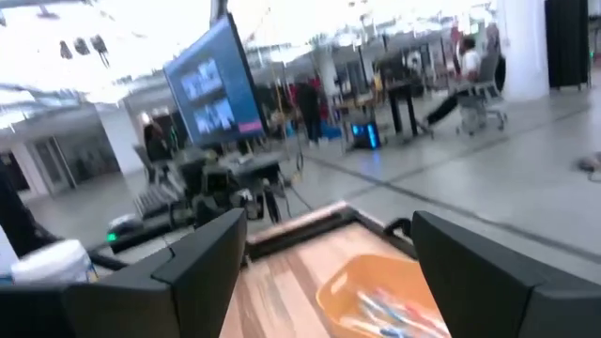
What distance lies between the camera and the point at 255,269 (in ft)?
2.406

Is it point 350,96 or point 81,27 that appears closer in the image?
point 81,27

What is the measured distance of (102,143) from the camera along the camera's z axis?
4.600 meters

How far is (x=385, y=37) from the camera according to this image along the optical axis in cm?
524.1

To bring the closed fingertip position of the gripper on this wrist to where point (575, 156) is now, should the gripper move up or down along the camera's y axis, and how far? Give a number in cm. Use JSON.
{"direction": "up", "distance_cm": 16.5}

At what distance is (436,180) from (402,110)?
2.047m

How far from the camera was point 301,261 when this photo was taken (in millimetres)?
722

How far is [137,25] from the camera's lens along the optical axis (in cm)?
427.9

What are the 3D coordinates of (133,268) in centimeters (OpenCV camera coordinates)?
(-3.5, 2.0, 6.3)

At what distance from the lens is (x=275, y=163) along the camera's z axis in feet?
4.229

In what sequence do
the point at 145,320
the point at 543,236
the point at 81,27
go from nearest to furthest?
the point at 145,320 → the point at 543,236 → the point at 81,27

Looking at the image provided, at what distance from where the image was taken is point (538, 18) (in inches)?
183.62

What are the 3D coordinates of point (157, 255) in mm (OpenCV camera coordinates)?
(-32, 19, 68)

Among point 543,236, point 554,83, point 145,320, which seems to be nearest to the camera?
point 145,320

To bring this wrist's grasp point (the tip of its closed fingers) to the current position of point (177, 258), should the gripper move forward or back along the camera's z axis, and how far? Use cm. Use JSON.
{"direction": "back", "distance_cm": 4.2}

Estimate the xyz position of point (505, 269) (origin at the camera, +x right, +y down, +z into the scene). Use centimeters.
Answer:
(4.4, 2.1, 6.4)

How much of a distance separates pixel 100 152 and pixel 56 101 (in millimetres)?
882

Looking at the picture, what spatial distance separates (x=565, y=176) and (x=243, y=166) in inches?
120.22

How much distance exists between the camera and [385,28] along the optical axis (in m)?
5.213

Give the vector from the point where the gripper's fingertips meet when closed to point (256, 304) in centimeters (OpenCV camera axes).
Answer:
(-9.7, 25.0, 49.8)

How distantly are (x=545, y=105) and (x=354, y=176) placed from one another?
12.590ft

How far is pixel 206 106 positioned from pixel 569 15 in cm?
601.4

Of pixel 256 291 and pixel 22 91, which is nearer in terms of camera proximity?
pixel 256 291

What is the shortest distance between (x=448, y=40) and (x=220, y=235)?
603.4cm

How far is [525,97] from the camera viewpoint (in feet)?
16.610

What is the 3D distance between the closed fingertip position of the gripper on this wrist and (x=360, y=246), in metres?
0.650
